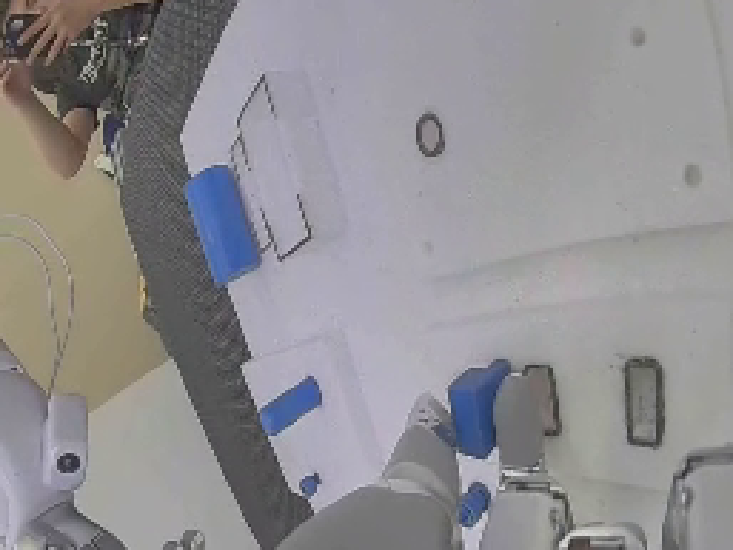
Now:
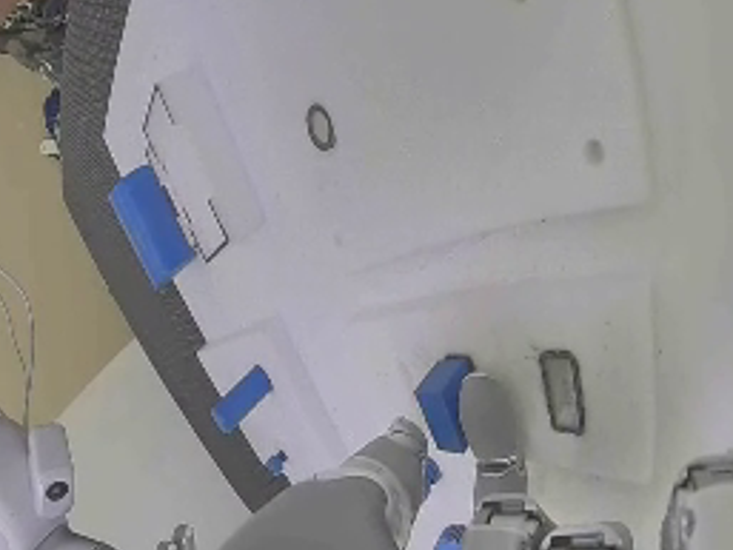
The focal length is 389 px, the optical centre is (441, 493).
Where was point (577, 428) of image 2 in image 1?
[653, 442]
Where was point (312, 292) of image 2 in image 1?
[387, 301]
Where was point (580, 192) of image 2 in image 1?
[677, 210]
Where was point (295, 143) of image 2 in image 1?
[399, 150]
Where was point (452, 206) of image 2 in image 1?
[556, 216]
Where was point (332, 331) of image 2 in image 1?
[401, 343]
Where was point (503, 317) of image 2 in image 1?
[591, 327]
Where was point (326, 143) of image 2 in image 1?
[434, 151]
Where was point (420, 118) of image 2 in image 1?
[535, 133]
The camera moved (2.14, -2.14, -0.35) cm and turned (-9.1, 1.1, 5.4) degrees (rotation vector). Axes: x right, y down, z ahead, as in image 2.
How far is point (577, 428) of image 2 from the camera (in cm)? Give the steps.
In image 1: (653, 442)
Lens distortion: too large to triangulate
Estimated depth ≈ 11.3 cm
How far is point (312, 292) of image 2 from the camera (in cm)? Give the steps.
In image 1: (387, 301)
Lens distortion: too large to triangulate
Estimated depth ≈ 15.7 cm
